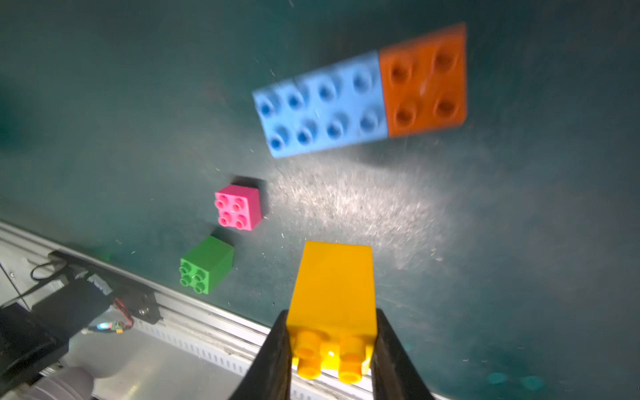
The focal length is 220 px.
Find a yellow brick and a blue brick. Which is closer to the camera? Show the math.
Yellow brick: at (332, 325), depth ≈ 7.5 cm
Blue brick: at (321, 110), depth ≈ 10.8 cm
Compare the depths: 7.5 < 10.8
Answer: yellow brick
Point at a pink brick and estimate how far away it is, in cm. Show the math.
Position in the image: (236, 199)
Edges: (216, 206), (260, 208)
Span in pixels = √((260 - 216)² + (208 - 206)²) = 44 px
Real span ≈ 3.8 cm
Distance = focal length × real span / span in pixels = 220 × 3.8 / 44 = 19.0 cm
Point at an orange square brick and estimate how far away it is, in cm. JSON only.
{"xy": [423, 65], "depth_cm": 9.0}
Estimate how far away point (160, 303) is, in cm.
34.5
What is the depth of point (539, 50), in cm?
12.1
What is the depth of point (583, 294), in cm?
16.2
